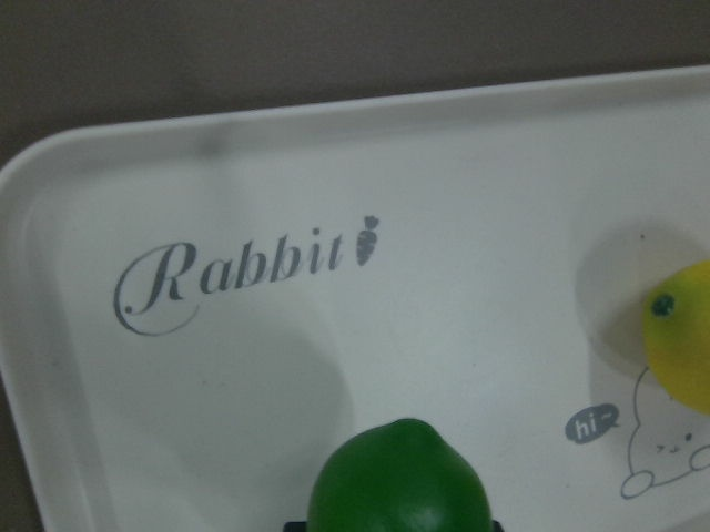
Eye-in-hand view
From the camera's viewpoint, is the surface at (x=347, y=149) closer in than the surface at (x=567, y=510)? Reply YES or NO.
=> YES
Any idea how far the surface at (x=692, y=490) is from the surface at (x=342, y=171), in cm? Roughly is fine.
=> about 23 centimeters
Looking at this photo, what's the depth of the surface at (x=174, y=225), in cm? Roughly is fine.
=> about 16 centimeters
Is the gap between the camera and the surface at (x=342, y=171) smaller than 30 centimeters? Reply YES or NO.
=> YES
